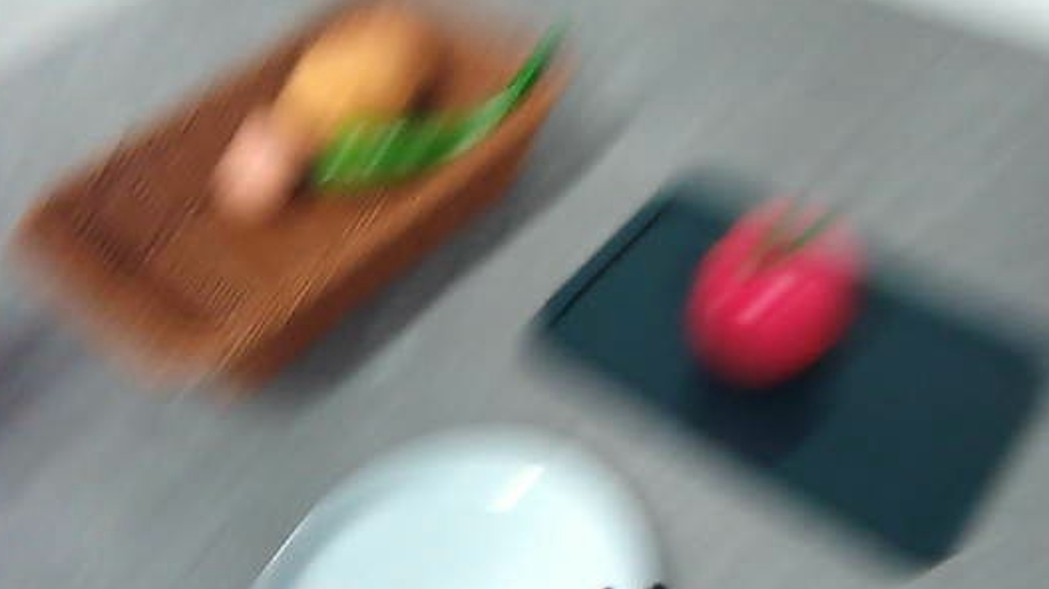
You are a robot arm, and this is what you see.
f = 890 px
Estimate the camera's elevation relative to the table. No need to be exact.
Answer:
The camera is at 0.40 meters.
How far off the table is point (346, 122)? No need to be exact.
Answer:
Its height is 0.05 meters.
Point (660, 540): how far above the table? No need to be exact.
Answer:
Its height is 0.00 meters.
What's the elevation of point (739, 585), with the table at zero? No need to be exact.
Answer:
It's 0.00 meters up.
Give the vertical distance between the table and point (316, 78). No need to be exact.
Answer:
It's 0.07 meters up.
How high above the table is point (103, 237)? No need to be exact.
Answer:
It's 0.03 meters up.
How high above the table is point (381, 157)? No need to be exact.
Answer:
Its height is 0.04 meters.
